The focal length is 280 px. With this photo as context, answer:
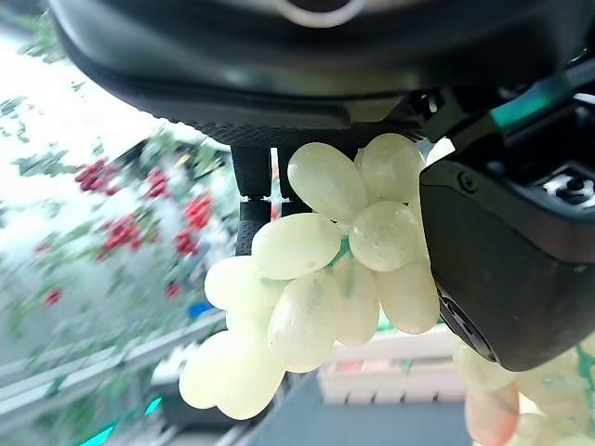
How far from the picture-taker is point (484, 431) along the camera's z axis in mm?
115

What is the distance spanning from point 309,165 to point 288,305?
1.81 inches

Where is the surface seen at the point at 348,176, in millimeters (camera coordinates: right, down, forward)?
(12, -19, 93)

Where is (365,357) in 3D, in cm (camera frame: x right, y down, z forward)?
(12.1, 28.2, 64.2)

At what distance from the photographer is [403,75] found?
0.163 ft

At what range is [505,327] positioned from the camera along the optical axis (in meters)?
0.071

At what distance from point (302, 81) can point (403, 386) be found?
0.688 m

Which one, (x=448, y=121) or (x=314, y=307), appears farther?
(x=314, y=307)

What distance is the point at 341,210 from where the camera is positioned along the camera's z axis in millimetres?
92

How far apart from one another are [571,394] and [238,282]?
0.130 m

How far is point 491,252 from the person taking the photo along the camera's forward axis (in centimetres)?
6.4

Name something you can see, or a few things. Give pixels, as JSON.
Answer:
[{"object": "green grapes", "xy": [316, 278]}]

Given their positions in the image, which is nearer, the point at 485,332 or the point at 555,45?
the point at 555,45

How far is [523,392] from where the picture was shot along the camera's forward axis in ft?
0.363

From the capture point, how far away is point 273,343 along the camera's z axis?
8.7 centimetres

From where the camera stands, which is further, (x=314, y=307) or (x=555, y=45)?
(x=314, y=307)

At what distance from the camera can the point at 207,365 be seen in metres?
0.094
